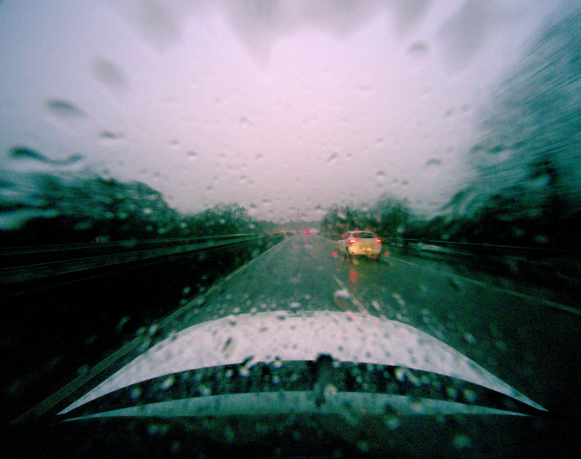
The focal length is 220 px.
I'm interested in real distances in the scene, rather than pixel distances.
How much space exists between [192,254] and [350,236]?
266 inches

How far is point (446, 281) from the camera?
6.19 meters

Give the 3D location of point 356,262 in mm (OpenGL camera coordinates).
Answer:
(2881, -1589, -10097)

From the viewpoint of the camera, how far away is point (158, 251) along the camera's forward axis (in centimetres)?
614

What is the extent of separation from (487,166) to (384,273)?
1213cm

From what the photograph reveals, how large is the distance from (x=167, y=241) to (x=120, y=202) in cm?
2326

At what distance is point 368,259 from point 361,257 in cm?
32

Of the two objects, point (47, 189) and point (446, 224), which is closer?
point (47, 189)

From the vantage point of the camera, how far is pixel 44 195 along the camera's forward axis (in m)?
17.7

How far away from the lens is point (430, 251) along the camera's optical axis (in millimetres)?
14748

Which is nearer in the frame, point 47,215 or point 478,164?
point 478,164

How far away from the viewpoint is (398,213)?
3545 centimetres

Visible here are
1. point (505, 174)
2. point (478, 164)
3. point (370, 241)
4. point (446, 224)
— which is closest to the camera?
point (370, 241)

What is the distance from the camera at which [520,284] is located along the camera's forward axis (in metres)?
12.7

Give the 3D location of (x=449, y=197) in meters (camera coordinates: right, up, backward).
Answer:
(12.06, 2.34, -16.90)

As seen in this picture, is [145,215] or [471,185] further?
[145,215]

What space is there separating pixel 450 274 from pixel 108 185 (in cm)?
3084

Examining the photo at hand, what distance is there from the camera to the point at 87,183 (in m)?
20.2

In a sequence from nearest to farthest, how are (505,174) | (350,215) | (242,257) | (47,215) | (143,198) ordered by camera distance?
(242,257) → (505,174) → (47,215) → (143,198) → (350,215)

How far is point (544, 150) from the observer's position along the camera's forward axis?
34.6 feet

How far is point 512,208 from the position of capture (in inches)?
514

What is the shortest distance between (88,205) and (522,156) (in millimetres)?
33108

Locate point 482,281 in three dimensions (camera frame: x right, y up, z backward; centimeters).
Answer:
(536, -149, -618)
